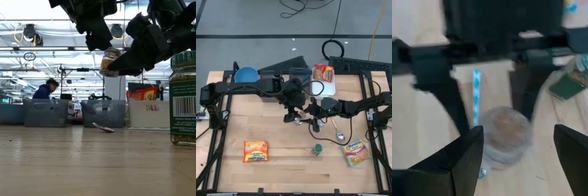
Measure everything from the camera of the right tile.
The surface at (477, 58) is at a depth of 0.133 metres.
The jar at (502, 136) is at a depth of 0.111 metres.
The surface at (539, 100) is at a depth of 0.317 metres.
The surface at (443, 70) is at a depth of 0.117 metres.
The surface at (397, 95) is at a depth of 0.289 metres.
The surface at (520, 131) is at a depth of 0.114 metres.
